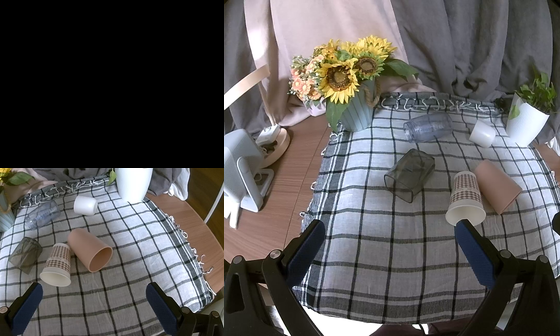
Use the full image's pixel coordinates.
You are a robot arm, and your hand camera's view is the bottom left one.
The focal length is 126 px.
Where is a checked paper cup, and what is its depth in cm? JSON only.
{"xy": [57, 263], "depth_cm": 26.9}
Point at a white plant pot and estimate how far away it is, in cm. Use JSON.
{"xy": [133, 182], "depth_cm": 36.9}
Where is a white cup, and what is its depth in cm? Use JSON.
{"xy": [85, 205], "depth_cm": 38.8}
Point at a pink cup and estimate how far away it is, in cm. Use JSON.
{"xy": [90, 252], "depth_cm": 27.0}
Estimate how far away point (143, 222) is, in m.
0.386
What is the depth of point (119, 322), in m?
0.237
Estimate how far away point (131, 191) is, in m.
0.410
